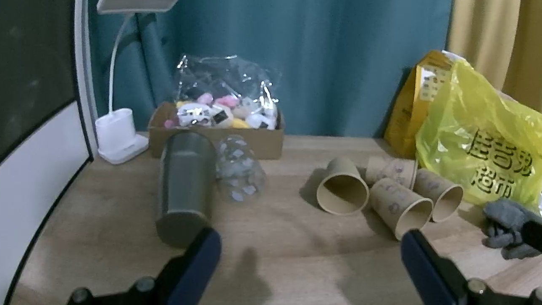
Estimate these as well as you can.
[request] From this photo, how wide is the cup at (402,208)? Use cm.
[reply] Close to 6 cm.
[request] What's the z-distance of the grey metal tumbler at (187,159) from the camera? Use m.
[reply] Approximately 0.31 m.
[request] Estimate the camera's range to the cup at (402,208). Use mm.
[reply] 325 mm or so.
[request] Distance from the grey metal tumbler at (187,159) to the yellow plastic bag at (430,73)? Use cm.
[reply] Roughly 52 cm in a straight line.
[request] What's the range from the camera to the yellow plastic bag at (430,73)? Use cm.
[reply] The depth is 51 cm.
